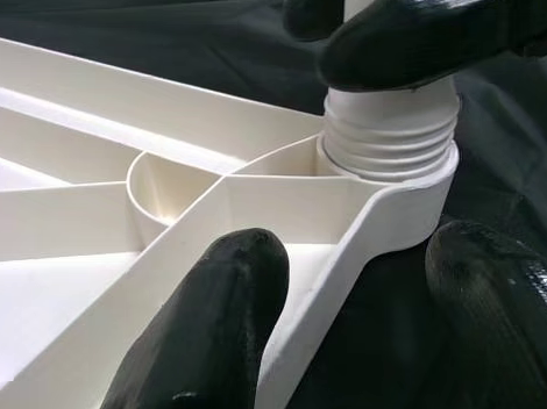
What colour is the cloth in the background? Black.
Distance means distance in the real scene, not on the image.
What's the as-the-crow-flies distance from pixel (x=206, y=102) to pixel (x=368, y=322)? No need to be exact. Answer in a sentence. A string stretched from pixel (x=206, y=102) to pixel (x=368, y=322) would measure 13 cm.
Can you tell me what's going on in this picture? Dark gripper fingers surround a white, ribbed plastic-looking part, with a ridged round piece sitting in the ring at its corner, over dark cloth.
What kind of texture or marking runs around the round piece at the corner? It has raised horizontal rings, like ridges or threads, running around it.
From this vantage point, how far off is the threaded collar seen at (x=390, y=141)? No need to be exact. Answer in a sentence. The threaded collar seen at (x=390, y=141) lies at roughly 16 cm from the camera.
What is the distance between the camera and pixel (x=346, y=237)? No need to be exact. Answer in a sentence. Relative to the camera, pixel (x=346, y=237) sits at a depth of 16 cm.
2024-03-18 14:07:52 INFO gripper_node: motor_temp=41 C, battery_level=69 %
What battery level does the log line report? The log line reports a battery level of 69%.
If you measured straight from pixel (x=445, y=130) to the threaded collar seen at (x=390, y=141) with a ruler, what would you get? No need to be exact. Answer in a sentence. The real-world distance between pixel (x=445, y=130) and the threaded collar seen at (x=390, y=141) is approximately 2 cm.
